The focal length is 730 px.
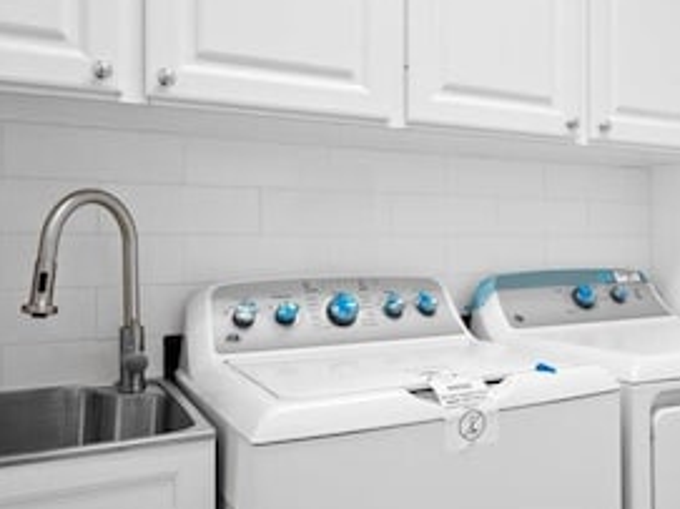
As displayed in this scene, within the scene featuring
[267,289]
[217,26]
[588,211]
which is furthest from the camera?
[588,211]

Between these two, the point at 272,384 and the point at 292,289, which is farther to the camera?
the point at 292,289

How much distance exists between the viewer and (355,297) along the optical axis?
68.3 inches

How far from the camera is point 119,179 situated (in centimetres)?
171

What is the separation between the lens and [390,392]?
1192 millimetres

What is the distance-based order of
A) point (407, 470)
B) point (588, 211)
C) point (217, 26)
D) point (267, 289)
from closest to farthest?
point (407, 470), point (217, 26), point (267, 289), point (588, 211)

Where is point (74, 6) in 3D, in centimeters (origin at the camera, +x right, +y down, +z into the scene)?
(-43, -42, 134)

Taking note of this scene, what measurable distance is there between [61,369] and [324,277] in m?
0.58

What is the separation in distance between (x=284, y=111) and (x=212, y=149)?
366mm

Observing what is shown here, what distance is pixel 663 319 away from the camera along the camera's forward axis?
199 cm

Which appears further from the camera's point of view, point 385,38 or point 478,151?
point 478,151

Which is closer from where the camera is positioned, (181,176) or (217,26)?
(217,26)

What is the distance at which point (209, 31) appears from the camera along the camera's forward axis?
140 centimetres

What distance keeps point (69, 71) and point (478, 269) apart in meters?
1.13

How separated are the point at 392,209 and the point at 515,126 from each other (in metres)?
0.43

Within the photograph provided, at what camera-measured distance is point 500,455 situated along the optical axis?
123 centimetres

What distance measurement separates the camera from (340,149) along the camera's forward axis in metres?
1.87

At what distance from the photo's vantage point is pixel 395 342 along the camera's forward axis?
171cm

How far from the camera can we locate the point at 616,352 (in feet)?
4.77

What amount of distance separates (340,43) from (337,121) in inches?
6.1

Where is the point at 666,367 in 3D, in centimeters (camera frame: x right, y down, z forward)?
(65, 23, 136)

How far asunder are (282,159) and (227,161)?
0.43 ft

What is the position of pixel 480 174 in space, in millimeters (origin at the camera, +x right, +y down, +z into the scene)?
(405, -228, 2025)
